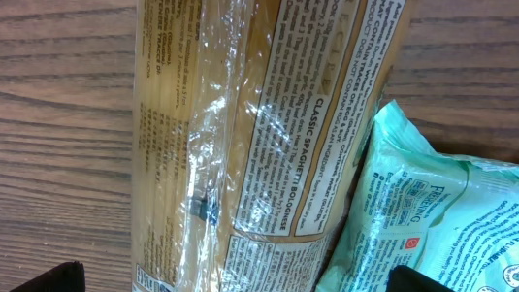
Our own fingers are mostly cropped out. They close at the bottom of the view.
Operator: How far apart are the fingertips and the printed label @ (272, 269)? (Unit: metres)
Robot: ~0.021 m
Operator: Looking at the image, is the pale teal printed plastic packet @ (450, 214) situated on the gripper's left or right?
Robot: Right
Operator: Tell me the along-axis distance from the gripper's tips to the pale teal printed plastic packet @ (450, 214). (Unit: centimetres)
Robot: ~2.0 cm
